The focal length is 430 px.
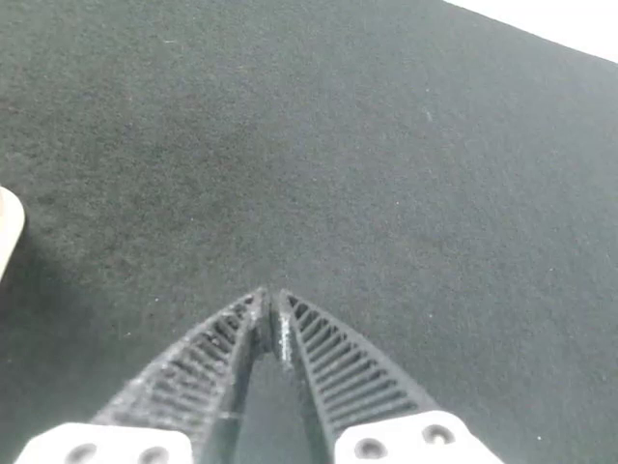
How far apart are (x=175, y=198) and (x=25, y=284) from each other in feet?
0.223

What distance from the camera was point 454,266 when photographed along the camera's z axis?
249 millimetres

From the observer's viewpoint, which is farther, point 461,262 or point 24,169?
point 461,262

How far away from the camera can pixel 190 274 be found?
18.6 centimetres

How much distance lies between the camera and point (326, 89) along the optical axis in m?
0.282

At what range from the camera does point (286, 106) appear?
0.260 m

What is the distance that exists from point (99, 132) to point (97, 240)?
0.057 metres

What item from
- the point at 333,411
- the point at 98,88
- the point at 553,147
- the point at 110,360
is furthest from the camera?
the point at 553,147

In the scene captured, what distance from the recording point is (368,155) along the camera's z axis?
26.6 centimetres

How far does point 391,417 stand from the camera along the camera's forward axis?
88 mm

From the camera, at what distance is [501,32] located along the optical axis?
39.7 cm

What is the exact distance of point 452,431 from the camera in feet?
0.266

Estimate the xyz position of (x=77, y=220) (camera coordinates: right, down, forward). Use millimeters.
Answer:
(-99, -5, 180)

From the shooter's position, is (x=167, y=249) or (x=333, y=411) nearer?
(x=333, y=411)

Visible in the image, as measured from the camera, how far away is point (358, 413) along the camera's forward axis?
8.9 centimetres

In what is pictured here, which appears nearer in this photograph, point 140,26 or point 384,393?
point 384,393

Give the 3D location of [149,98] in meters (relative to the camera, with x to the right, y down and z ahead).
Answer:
(-0.088, -0.070, 0.227)

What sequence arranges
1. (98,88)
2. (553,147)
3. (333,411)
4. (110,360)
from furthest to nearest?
(553,147) → (98,88) → (110,360) → (333,411)

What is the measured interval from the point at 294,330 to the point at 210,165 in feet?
0.418

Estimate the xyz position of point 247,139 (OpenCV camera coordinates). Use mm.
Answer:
(-39, -50, 237)

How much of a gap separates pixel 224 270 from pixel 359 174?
104mm

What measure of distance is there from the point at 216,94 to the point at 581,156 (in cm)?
28.3

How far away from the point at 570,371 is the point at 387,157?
0.160 meters
